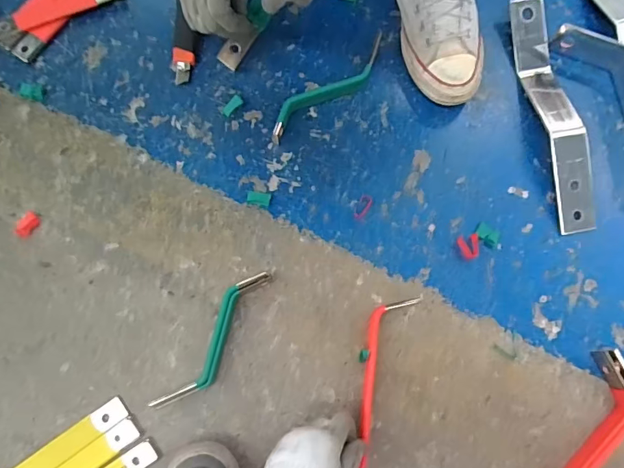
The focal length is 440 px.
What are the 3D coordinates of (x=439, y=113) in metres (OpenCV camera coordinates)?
(0.179, -0.167, 0.636)

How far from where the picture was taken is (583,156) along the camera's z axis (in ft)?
1.937

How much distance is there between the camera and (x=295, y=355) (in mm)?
545

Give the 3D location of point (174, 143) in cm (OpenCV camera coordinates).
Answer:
(-18.7, -12.1, 61.2)

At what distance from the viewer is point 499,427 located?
1.733 ft

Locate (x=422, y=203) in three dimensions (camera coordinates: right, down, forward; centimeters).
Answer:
(15.0, -4.0, 60.7)

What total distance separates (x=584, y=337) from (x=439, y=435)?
0.230 metres

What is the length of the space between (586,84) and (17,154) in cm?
79.5

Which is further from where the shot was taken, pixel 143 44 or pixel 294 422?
pixel 143 44

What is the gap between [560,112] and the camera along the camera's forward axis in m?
0.599

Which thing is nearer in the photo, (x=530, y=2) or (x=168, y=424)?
(x=168, y=424)

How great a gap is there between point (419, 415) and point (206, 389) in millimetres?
265

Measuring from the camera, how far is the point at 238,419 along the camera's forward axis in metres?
0.524

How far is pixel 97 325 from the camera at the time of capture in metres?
0.540

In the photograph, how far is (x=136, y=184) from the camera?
1.973 ft

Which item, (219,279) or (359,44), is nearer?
(219,279)

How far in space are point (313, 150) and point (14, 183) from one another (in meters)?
0.399

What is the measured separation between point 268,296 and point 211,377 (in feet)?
0.401

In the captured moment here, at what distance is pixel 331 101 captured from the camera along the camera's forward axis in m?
0.631

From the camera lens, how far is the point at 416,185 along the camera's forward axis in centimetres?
61.1

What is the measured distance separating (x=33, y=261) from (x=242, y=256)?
0.877 feet
